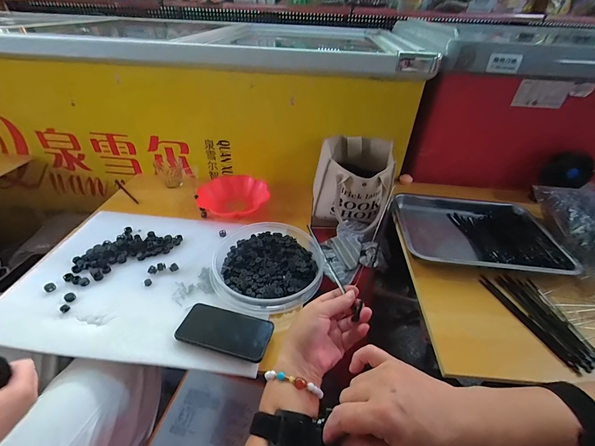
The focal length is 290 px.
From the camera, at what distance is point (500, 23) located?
6.719 feet

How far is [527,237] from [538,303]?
0.175m

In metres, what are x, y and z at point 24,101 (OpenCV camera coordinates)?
(-0.821, -0.365, 0.858)

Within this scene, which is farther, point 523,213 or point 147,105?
point 147,105

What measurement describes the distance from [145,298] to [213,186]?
40.6 centimetres

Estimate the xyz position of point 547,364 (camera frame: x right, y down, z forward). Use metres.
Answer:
(0.392, 0.222, 0.448)

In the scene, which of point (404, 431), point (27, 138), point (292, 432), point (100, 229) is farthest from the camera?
point (27, 138)

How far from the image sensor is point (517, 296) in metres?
0.556

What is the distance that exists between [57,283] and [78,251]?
3.33 inches

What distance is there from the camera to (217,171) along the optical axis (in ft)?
3.051

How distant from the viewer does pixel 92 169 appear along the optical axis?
0.969 m

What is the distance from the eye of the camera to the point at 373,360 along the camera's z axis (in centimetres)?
30.1

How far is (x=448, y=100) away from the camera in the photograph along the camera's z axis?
944 mm

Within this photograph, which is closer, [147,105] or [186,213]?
[186,213]

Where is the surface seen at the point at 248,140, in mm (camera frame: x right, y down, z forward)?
(-187, -319, 1097)

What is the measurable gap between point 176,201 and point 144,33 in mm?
1789

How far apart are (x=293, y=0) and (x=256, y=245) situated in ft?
6.054

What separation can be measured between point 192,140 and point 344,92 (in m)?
0.580

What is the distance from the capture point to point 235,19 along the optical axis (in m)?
1.868

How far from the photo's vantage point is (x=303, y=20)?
1.808m

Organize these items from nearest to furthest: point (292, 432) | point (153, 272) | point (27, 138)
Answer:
point (292, 432)
point (153, 272)
point (27, 138)

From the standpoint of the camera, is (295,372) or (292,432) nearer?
(292,432)

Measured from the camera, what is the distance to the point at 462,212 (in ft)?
2.479
